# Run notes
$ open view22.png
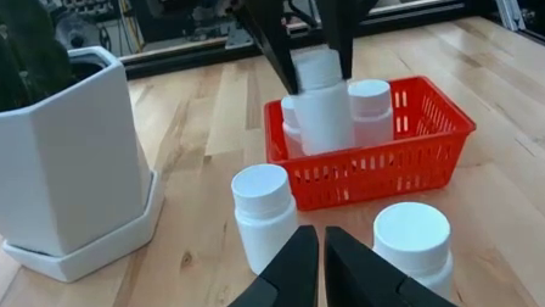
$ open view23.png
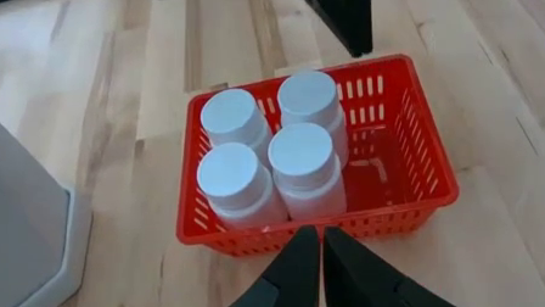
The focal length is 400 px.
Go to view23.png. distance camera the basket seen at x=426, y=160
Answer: 9.5 inches
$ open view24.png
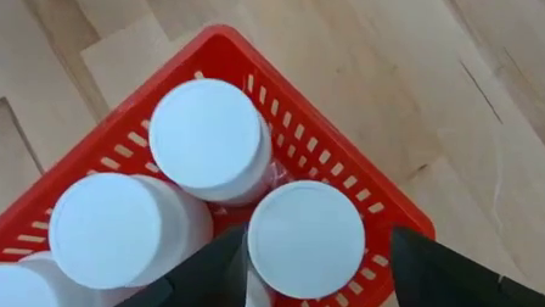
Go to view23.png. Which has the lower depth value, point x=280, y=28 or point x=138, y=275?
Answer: point x=138, y=275
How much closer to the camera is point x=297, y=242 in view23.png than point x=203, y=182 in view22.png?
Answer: 12.1 inches
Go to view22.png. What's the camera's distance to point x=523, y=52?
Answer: 21.2 inches
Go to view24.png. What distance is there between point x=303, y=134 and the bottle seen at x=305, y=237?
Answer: 1.9 inches
